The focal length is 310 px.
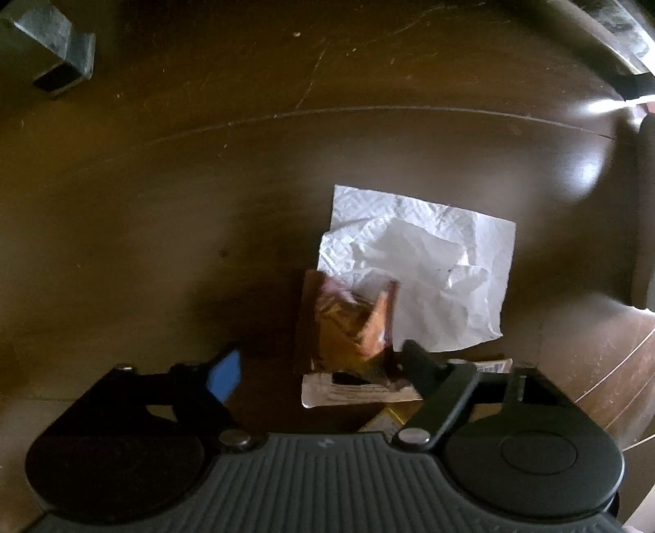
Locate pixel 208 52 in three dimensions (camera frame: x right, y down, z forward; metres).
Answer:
(-0.060, -0.114, 0.118)

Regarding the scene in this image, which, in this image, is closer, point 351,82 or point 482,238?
point 351,82

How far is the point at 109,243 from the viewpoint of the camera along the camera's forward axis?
12.6cm

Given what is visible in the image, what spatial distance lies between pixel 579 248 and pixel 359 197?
0.638ft

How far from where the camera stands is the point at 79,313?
128 mm

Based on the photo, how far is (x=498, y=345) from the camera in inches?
7.27

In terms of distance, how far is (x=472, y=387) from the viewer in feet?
0.265

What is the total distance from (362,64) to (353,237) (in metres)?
0.094

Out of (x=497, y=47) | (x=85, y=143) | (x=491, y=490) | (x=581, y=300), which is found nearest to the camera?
(x=491, y=490)

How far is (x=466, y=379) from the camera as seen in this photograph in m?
0.084

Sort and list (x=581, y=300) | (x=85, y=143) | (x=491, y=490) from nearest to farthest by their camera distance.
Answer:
(x=491, y=490) < (x=85, y=143) < (x=581, y=300)

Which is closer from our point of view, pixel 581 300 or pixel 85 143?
pixel 85 143

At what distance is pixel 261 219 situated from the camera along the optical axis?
14.1 cm

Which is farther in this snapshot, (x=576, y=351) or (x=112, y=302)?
(x=576, y=351)

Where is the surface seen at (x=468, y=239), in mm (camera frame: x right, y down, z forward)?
(80, -21, 160)

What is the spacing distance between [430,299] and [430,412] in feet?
0.316

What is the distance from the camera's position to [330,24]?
0.411 feet

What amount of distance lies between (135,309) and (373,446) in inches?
5.22

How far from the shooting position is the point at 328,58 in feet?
0.429

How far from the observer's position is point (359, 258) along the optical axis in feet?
0.498

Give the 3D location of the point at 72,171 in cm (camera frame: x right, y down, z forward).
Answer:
(-13.5, -5.6, 11.5)

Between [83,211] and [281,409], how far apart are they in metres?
0.154

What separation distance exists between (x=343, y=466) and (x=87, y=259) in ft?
0.502
